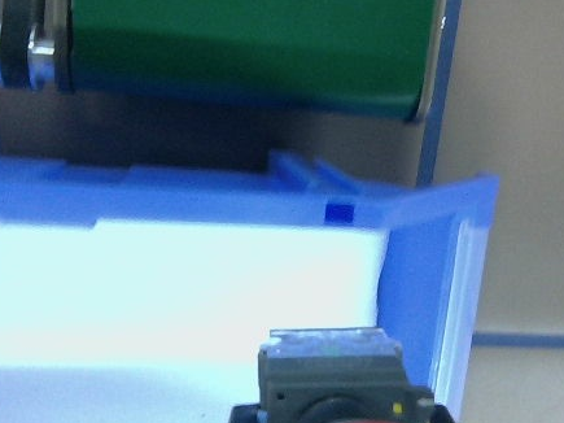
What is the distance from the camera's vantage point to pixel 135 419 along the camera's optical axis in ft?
1.100

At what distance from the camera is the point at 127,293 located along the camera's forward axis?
31.6 cm

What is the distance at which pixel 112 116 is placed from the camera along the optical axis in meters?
0.314

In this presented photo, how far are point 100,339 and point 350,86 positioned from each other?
185 mm

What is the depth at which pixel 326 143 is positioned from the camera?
33.3 centimetres

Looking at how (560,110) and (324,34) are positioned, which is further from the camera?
(560,110)

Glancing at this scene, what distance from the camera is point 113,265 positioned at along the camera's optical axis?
312mm

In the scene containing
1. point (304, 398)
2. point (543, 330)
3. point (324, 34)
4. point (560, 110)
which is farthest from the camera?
point (543, 330)

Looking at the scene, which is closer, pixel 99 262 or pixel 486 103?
pixel 99 262

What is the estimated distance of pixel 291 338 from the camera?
17.6 cm

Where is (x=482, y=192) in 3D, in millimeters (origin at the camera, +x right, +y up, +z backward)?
(91, 8, -271)

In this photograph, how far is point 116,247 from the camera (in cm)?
30.9

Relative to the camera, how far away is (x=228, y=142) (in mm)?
325

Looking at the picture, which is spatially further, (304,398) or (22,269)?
(22,269)

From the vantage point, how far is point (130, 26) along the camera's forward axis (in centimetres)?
24.0

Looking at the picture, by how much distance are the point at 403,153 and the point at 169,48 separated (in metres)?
0.153

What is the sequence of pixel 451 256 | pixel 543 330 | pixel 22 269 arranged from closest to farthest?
1. pixel 451 256
2. pixel 22 269
3. pixel 543 330

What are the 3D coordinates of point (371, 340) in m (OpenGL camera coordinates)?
(0.025, -0.037, -0.171)

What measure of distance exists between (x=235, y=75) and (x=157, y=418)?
0.649 ft

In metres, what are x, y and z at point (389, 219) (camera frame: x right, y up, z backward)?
(0.037, -0.003, -0.205)

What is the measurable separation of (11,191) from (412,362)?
207 millimetres

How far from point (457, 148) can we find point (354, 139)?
0.204 ft

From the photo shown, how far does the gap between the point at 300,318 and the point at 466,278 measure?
94 mm
